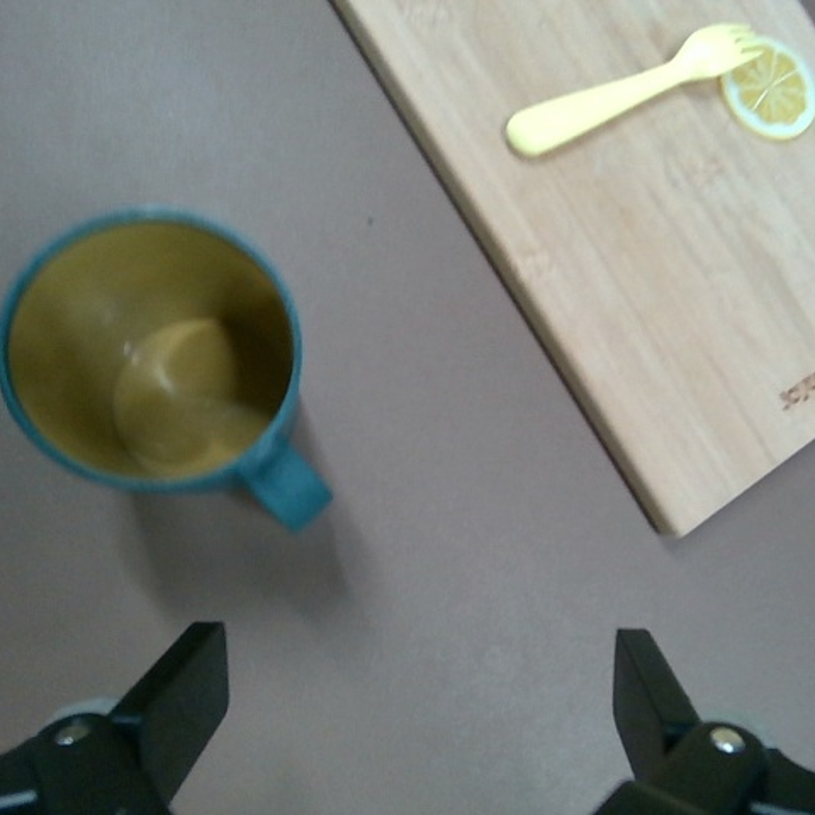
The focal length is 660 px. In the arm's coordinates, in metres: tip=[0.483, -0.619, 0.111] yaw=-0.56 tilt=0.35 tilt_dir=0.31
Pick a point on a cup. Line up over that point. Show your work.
Cup: at (146, 343)
Going straight down, the gripper lands at: (377, 610)
Gap right in the image ≈ -0.097 m
Gap up in the image ≈ 0.111 m
Image right, in the arm's axes = (cos(yaw), sin(yaw)) = (cos(-0.56), sin(-0.56)) = (0.847, -0.531)
Image up, in the arm's axes = (-sin(yaw), cos(yaw)) = (0.531, 0.847)
Move = gap right · image right + gap up · image up = -0.097 · (0.847, -0.531) + 0.111 · (0.531, 0.847) = (-0.023, 0.146) m
Goal = tip + move = (0.483, -0.619) + (-0.023, 0.146) = (0.460, -0.473) m
Distance to move = √((-0.023)² + 0.146²) = 0.148 m
Already lined up (within 0.02 m)? 0.148 ≥ 0.02, so no
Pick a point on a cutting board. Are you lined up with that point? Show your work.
Cutting board: at (724, 287)
Going straight down, the gripper lands at: (377, 610)
Gap right in the image ≈ 0.169 m
Gap up in the image ≈ 0.148 m
Image right, in the arm's axes = (cos(yaw), sin(yaw)) = (cos(-0.56), sin(-0.56)) = (0.847, -0.531)
Image up, in the arm's axes = (-sin(yaw), cos(yaw)) = (0.531, 0.847)
Move = gap right · image right + gap up · image up = 0.169 · (0.847, -0.531) + 0.148 · (0.531, 0.847) = (0.222, 0.036) m
Goal = tip + move = (0.483, -0.619) + (0.222, 0.036) = (0.705, -0.583) m
Distance to move = √(0.222² + 0.036²) = 0.225 m
Lined up (within 0.02 m)? 0.225 ≥ 0.02, so no
